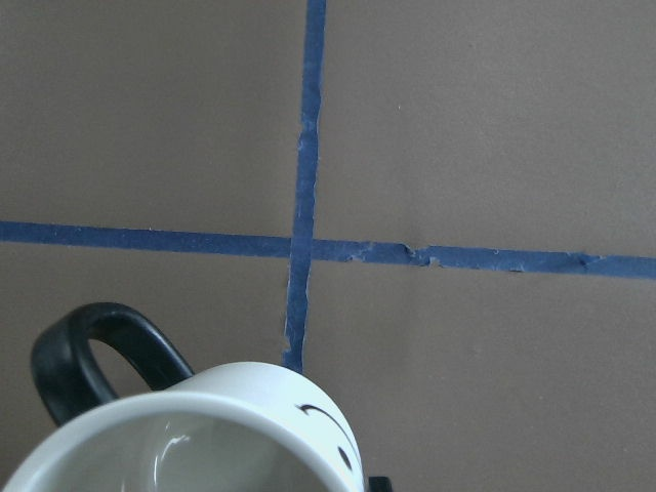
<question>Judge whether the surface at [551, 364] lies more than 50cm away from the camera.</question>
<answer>No</answer>
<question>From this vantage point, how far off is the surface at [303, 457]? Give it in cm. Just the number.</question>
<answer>12.9</answer>
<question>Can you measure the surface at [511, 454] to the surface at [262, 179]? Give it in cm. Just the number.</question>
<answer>16.3</answer>
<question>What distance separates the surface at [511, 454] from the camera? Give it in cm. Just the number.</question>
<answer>20.0</answer>
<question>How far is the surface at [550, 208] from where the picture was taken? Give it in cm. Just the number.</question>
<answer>21.6</answer>
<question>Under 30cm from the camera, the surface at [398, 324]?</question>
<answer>Yes</answer>
